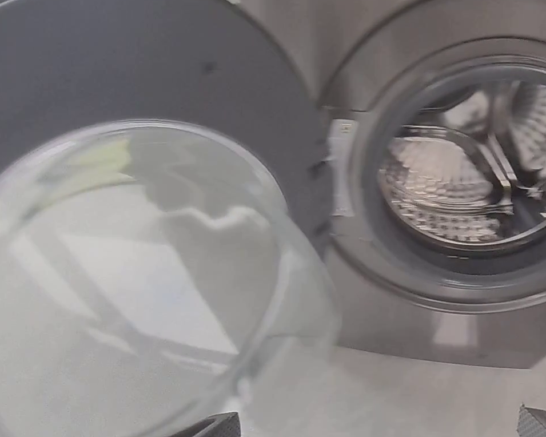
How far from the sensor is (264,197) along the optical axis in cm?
26.0

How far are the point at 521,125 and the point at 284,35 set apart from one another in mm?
468

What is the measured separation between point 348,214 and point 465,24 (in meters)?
0.253

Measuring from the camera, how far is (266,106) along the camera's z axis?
0.727 feet

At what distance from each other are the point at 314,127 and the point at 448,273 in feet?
0.980

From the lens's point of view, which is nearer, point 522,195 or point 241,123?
point 241,123

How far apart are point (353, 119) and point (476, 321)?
403mm

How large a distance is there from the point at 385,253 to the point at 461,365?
0.405 m

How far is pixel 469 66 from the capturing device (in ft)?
0.702

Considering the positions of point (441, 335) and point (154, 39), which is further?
point (441, 335)

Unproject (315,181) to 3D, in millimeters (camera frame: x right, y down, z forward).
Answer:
(41, -37, 293)

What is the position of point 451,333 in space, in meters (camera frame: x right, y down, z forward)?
(0.326, 0.214, 0.456)

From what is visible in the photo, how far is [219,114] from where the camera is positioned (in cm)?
20.3

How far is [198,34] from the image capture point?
0.169 meters

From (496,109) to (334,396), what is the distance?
0.665m

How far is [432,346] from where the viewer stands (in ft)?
1.653

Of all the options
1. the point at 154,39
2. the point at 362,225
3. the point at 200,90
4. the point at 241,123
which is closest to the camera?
the point at 154,39

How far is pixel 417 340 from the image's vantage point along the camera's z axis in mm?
508

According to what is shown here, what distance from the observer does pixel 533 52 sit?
178mm

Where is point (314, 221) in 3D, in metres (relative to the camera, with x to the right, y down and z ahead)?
(0.044, 0.003, 0.318)

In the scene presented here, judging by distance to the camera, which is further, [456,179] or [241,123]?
[456,179]

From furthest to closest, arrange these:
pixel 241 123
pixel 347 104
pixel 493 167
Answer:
pixel 493 167 → pixel 347 104 → pixel 241 123

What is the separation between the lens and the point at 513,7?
0.544ft
